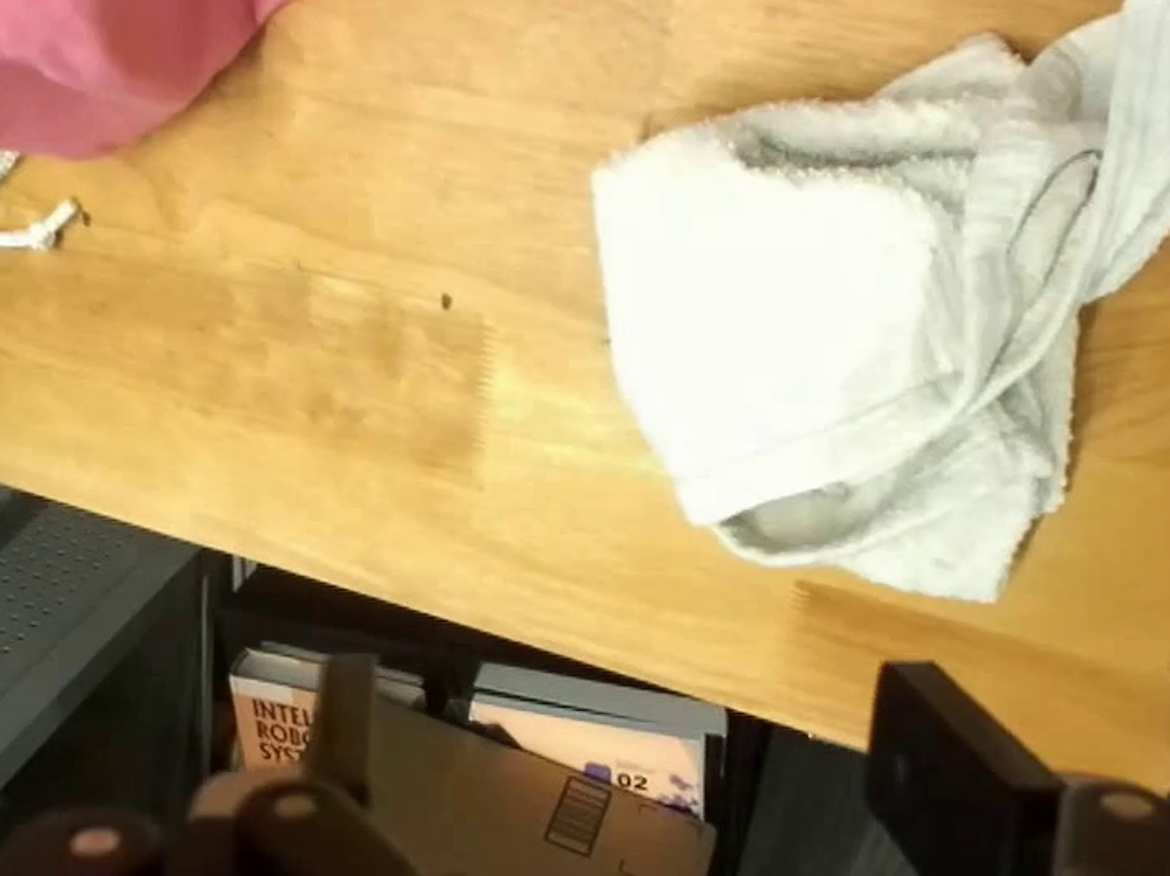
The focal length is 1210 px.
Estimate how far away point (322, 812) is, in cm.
12.0
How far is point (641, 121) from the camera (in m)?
0.397
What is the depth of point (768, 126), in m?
0.359
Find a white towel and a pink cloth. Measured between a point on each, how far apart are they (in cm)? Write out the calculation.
White towel: pixel (858, 248), depth ≈ 33.0 cm
Pink cloth: pixel (75, 42), depth ≈ 35.3 cm
Difference in the image plane ≈ 23.0 cm
Depth difference = 35.3 - 33.0 = 2.3 cm
Distance = √(difference in the image plane² + depth difference²) = √(23.0² + 2.3²) = 23.1 cm
